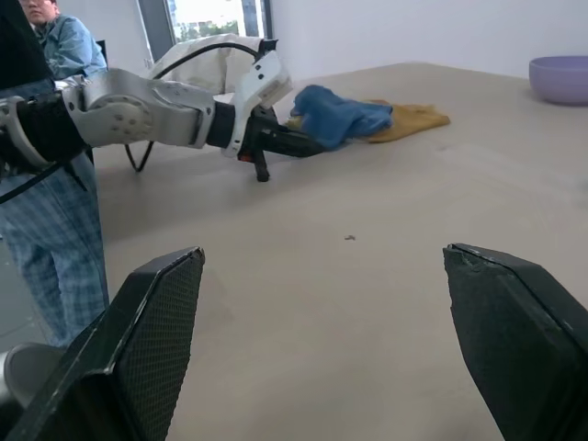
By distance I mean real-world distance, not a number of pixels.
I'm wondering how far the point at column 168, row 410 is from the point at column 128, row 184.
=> Roughly 372 millimeters.
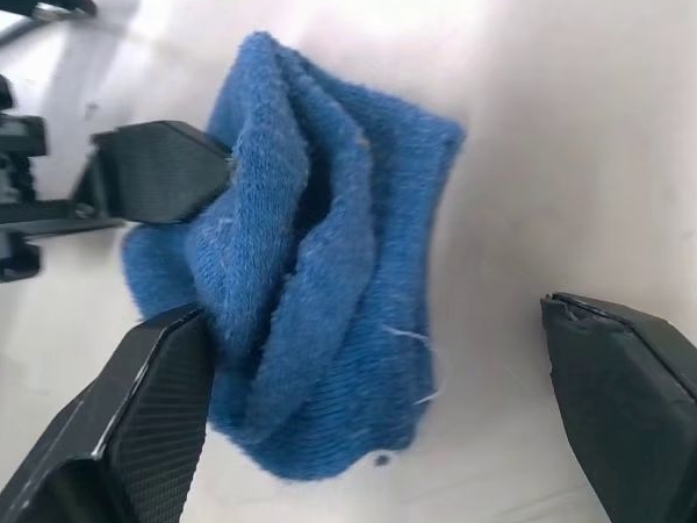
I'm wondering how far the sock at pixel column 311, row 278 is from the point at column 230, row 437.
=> Roughly 36 millimeters.
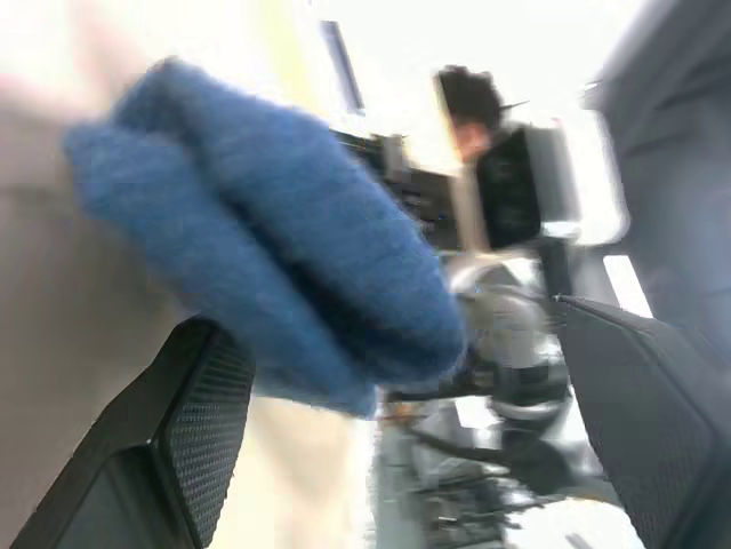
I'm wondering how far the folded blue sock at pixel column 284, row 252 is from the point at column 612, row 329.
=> Roughly 58 millimeters.
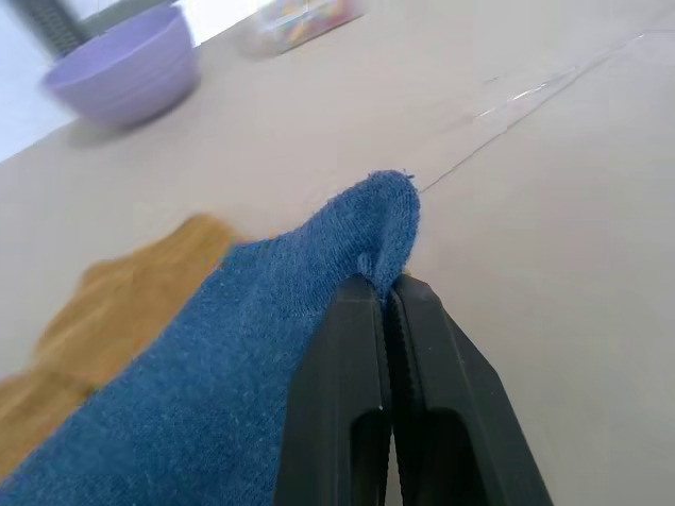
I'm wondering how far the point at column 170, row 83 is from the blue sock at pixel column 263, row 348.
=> Roughly 292 millimeters.
